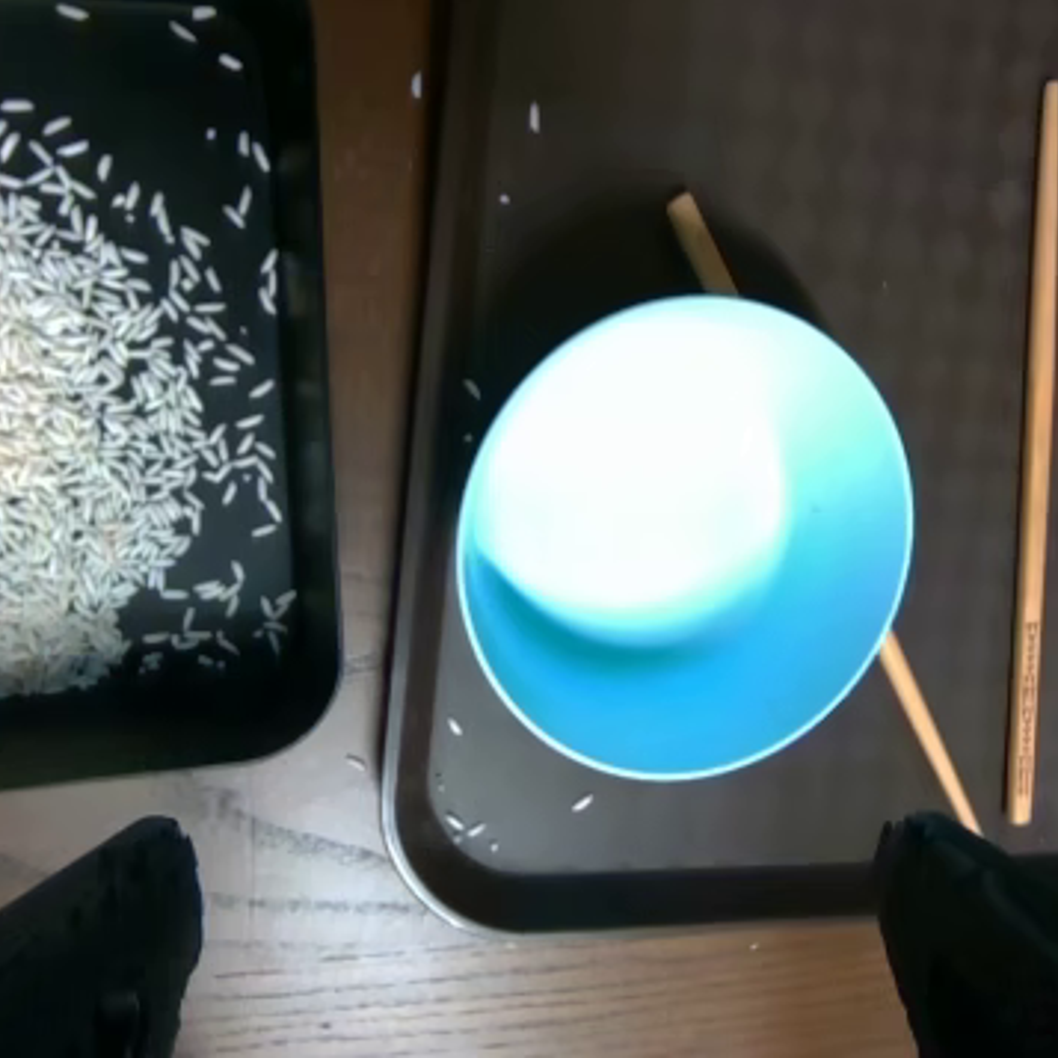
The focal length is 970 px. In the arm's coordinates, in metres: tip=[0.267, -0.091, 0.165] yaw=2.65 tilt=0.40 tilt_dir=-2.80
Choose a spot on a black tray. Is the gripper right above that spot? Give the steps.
Black tray: at (831, 111)
Spot straight below the gripper: (352, 550)
Offset right in the picture ≈ 0.136 m
Offset up in the picture ≈ 0.121 m
Picture right, in the arm's axes = (cos(yaw), sin(yaw)) = (cos(2.65), sin(2.65)) = (-0.882, 0.472)
Picture up, in the arm's axes = (-sin(yaw), cos(yaw)) = (-0.472, -0.882)
Move = offset right × picture right + offset up × picture up = 0.136 × (-0.882, 0.472) + 0.121 × (-0.472, -0.882) = (-0.177, -0.043) m
New position = tip + move = (0.267, -0.091) + (-0.177, -0.043) = (0.090, -0.134) m
Length of the move = √((-0.177)² + (-0.043)²) = 0.182 m
Lined up (within 0.02 m)? 0.182 ≥ 0.02, so no
